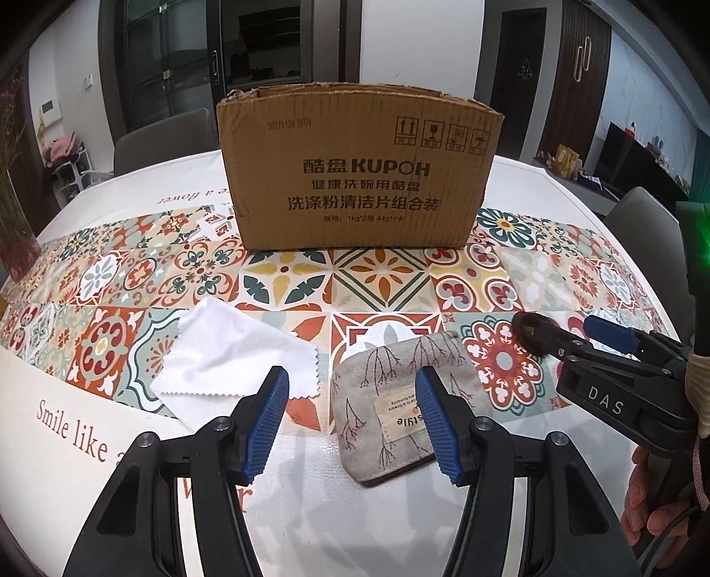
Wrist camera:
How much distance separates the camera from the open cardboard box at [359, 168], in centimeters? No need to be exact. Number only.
20
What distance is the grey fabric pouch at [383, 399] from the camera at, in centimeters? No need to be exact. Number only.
15
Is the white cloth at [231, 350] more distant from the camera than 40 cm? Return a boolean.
false
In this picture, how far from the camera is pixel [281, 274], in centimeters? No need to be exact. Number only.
24
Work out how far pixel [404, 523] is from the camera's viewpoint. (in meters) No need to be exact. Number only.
0.12
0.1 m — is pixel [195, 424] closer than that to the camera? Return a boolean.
false
